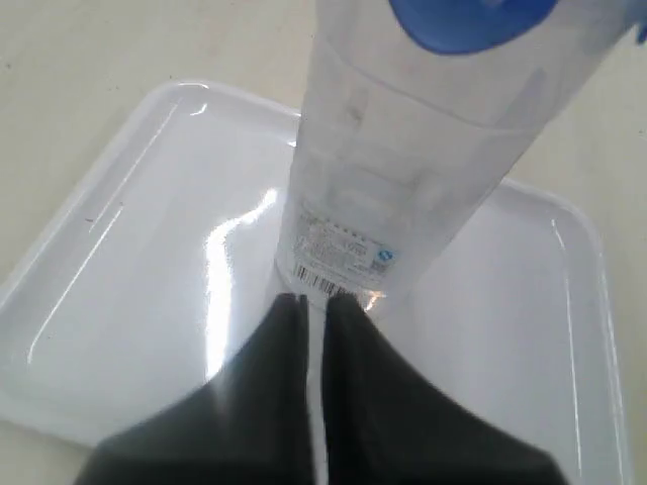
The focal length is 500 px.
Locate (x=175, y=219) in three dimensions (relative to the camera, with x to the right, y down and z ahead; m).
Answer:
(-0.071, 0.000, 0.242)

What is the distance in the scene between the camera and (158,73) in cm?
30.1

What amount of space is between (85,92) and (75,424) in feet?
0.597

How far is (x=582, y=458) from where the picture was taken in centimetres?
21.3

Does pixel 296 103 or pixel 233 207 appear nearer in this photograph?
pixel 233 207

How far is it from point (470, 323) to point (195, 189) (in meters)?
0.152

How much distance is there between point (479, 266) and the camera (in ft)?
0.855

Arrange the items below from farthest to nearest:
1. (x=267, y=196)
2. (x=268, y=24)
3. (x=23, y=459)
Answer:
(x=268, y=24) > (x=267, y=196) > (x=23, y=459)

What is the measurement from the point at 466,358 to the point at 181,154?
176mm

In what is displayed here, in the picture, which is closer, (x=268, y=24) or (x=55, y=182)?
(x=55, y=182)

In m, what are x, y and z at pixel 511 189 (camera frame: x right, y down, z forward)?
(0.110, -0.018, 0.290)

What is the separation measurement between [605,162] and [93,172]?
31.1 centimetres

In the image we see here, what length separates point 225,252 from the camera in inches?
9.35

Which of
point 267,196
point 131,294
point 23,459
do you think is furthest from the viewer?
point 267,196

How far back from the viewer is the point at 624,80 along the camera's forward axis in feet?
1.290

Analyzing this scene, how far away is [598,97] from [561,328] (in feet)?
0.691

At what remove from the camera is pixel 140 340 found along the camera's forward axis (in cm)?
20.6

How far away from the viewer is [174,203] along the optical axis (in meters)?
0.247

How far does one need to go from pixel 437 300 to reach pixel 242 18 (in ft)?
0.774

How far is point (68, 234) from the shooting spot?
224 millimetres

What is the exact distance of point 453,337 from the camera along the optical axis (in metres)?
0.234

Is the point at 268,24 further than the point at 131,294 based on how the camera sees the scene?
Yes

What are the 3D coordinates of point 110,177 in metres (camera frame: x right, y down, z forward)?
(-0.103, -0.021, 0.246)
